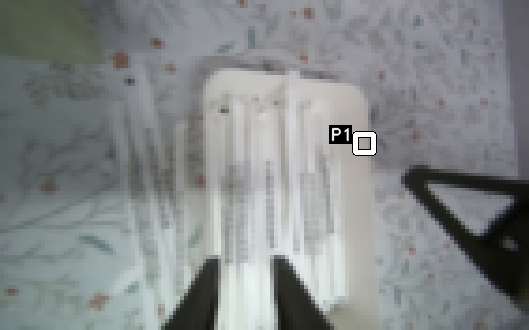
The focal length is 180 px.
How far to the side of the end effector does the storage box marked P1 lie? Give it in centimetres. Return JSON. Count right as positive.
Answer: {"right_cm": 12.6}
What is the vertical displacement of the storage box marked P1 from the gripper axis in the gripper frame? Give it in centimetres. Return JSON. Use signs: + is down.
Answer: {"down_cm": -1.3}
